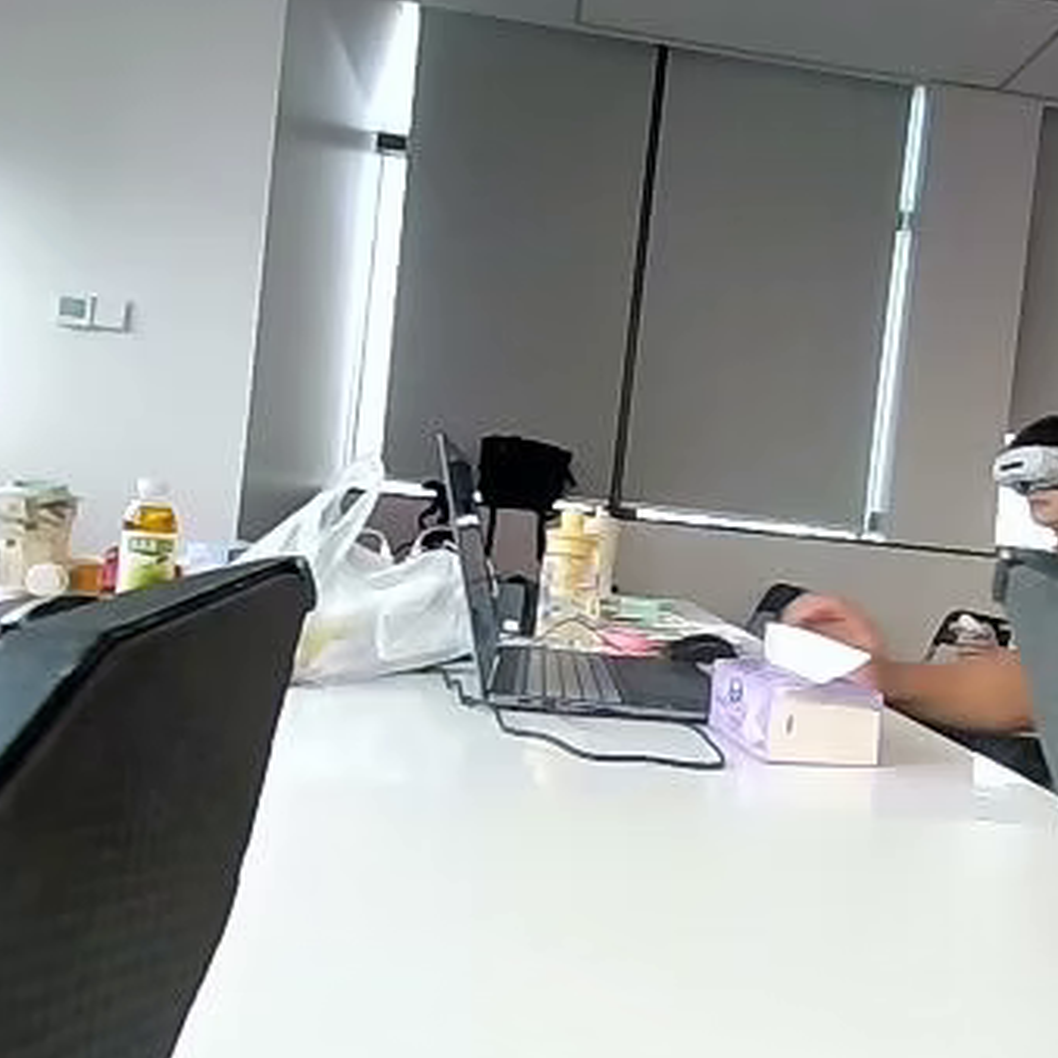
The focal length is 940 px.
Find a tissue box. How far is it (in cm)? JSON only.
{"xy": [784, 716], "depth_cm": 70.3}
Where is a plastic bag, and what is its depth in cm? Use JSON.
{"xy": [391, 613], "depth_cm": 88.4}
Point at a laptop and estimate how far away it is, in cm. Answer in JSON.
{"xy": [641, 697], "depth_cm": 88.4}
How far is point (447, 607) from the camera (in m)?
0.90
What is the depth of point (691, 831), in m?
0.53
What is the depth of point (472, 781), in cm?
59.1
